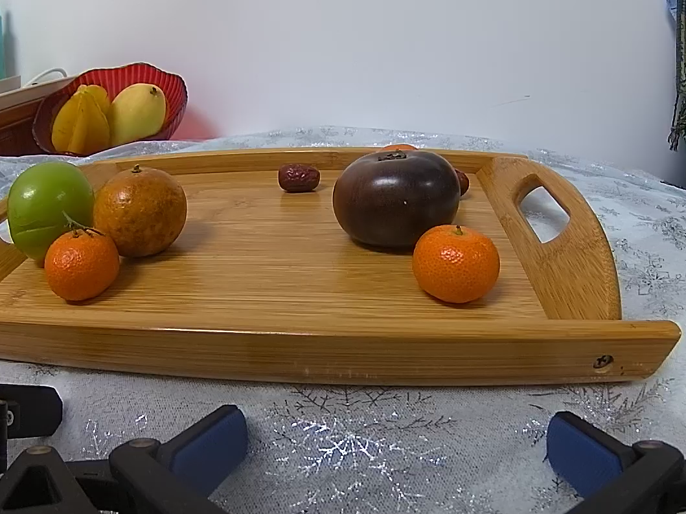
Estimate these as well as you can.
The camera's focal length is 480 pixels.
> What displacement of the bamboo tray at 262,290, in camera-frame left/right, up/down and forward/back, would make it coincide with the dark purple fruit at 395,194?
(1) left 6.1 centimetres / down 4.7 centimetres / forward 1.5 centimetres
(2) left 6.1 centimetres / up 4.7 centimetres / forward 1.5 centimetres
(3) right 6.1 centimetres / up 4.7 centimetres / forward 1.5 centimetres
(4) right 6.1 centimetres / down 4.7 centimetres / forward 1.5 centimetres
(3) right 6.1 centimetres / up 4.7 centimetres / forward 1.5 centimetres
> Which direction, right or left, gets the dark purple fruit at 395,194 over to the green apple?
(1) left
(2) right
(1) left
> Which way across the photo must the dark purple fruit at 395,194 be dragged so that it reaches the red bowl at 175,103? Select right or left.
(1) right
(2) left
(2) left
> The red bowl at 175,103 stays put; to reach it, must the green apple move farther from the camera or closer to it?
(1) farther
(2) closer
(1) farther
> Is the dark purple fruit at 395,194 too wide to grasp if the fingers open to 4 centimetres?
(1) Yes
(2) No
(1) Yes
